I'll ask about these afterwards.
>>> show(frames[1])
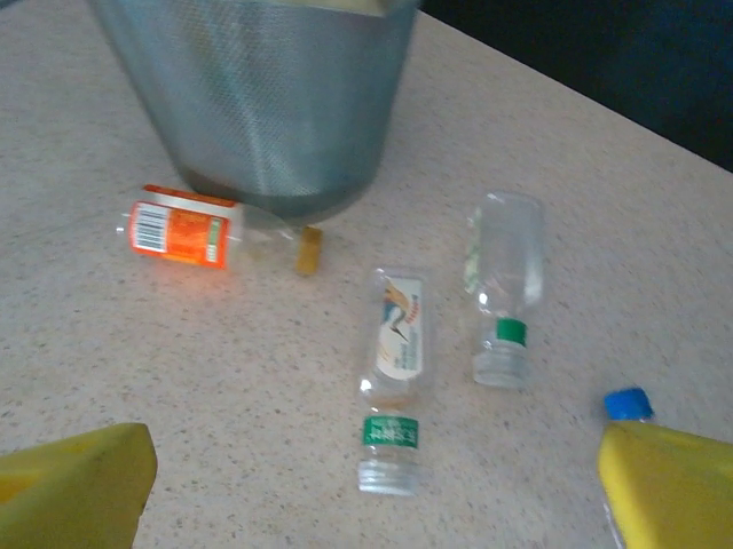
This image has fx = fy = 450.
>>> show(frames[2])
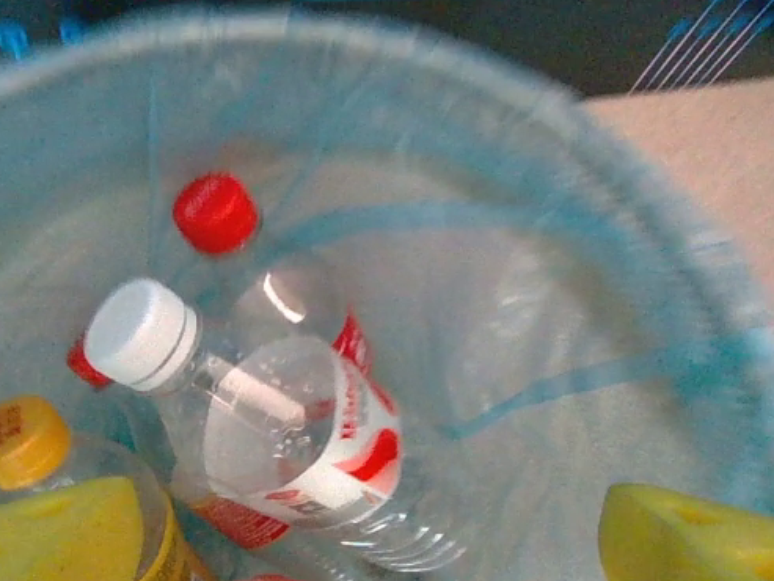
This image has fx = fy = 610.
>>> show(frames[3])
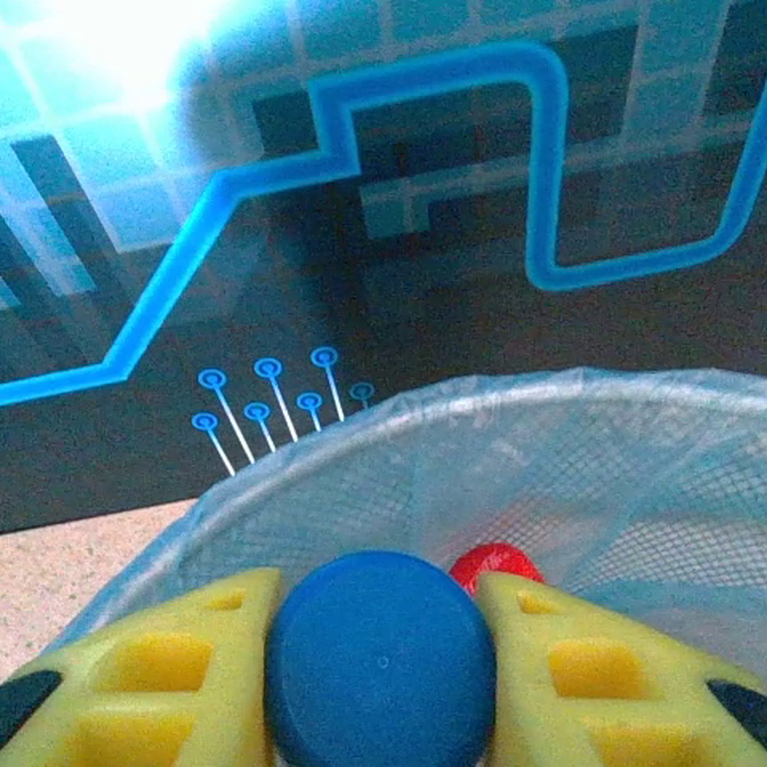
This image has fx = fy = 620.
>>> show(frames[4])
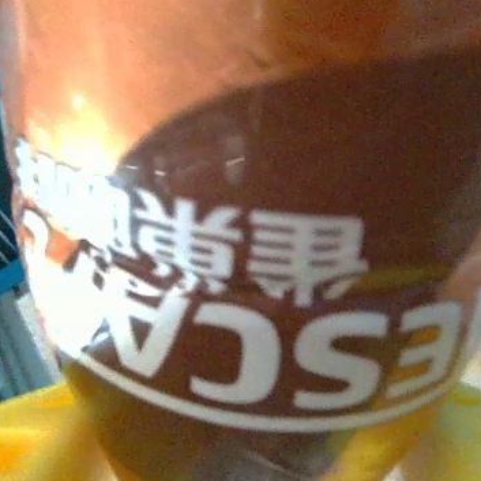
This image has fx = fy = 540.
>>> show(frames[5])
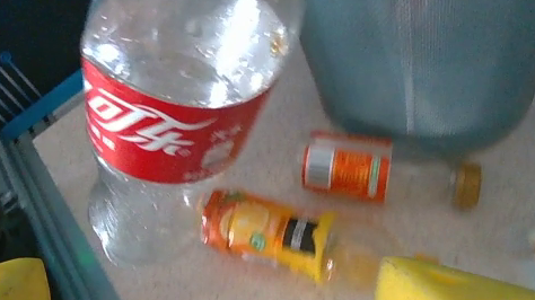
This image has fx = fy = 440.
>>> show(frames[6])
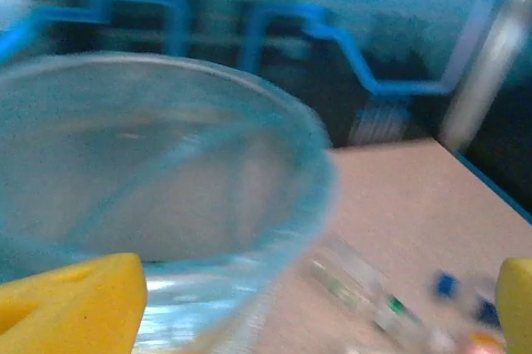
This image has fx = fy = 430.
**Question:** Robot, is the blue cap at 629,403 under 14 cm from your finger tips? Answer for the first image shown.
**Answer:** nope

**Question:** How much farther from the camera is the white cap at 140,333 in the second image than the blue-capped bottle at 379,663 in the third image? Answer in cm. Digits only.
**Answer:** 10.4

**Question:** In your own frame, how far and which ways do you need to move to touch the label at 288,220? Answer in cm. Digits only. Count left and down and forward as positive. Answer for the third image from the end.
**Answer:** [-0.2, -4.9, -2.4]

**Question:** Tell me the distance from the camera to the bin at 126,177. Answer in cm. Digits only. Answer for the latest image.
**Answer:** 44.3

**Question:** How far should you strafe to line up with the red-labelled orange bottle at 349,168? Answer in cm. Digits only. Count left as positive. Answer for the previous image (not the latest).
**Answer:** -12.9

